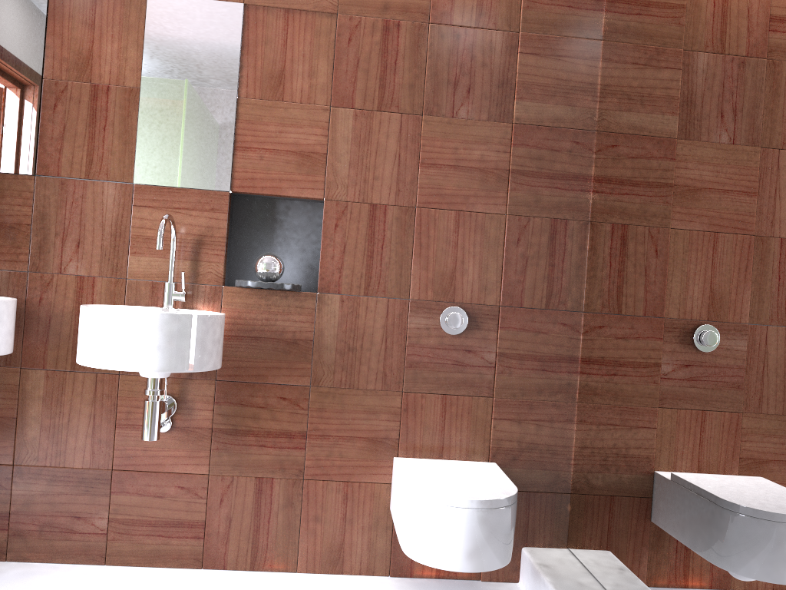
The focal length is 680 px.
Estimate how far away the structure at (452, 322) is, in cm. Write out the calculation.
Edge pixels: (439, 320), (468, 320)
True span ~ 9.9 cm
Apparent span = 468 - 439 = 29 px
Depth = focal length * true span / apparent span = 680 * 9.9 / 29 = 232.1 cm
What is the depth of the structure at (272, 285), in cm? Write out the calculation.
Edge pixels: (235, 283), (301, 288)
True span ~ 22.5 cm
Apparent span = sqrt((301 - 235)**2 + (288 - 283)**2) = 66 px
Depth = focal length * true span / apparent span = 680 * 22.5 / 66 = 231.8 cm
